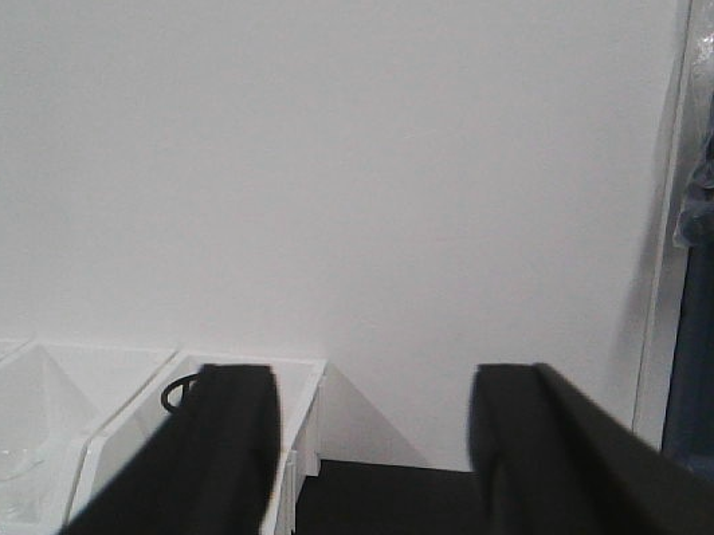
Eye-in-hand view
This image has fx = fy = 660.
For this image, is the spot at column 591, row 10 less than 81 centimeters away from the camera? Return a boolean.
true
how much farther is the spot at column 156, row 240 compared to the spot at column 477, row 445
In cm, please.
58.4
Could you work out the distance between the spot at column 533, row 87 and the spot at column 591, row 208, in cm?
12.6
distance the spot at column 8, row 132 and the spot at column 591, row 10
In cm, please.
56.9
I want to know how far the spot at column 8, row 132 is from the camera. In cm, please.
67.2
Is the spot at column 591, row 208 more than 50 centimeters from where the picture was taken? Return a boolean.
true
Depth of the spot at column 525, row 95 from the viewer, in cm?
60.9
